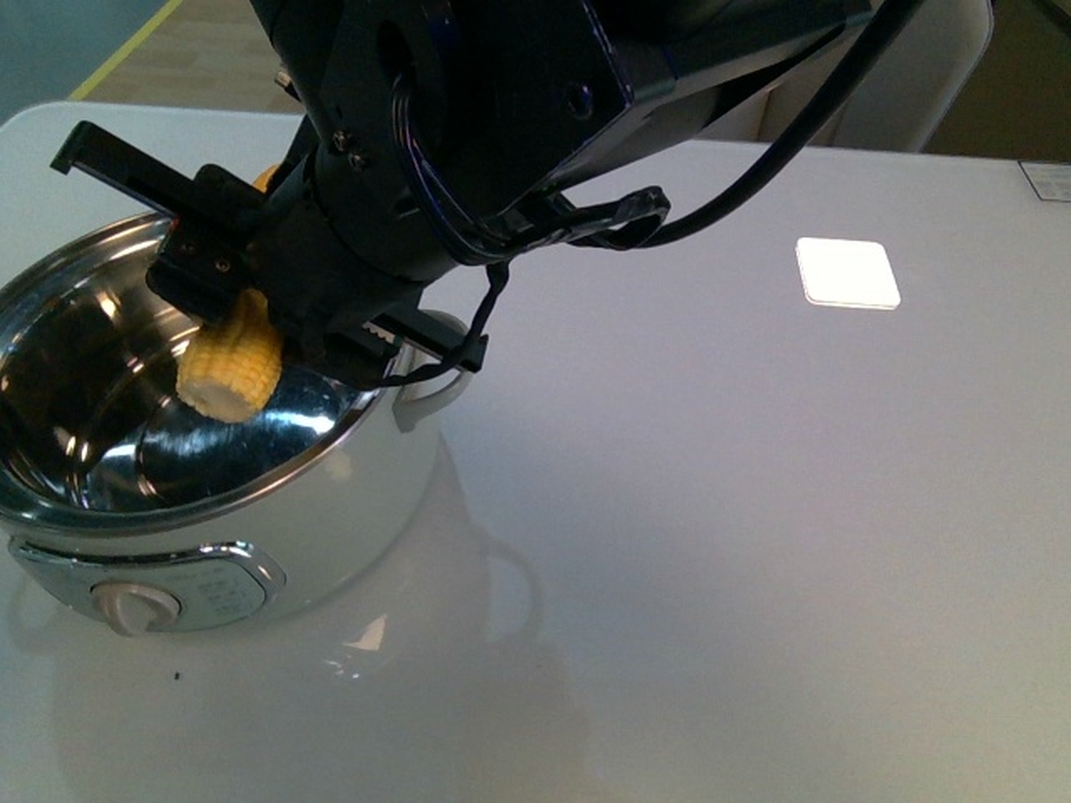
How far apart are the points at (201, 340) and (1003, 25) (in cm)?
117.8
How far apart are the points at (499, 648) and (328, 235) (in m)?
0.294
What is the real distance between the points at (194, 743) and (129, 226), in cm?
31.9
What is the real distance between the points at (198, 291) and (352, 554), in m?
0.193
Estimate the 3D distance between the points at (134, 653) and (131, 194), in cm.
23.9
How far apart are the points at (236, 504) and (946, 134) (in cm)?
122.3
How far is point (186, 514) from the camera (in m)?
0.290
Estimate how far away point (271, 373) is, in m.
0.297
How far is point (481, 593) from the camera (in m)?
0.420
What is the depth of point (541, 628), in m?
0.404
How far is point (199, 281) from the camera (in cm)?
24.1
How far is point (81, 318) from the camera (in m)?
0.389
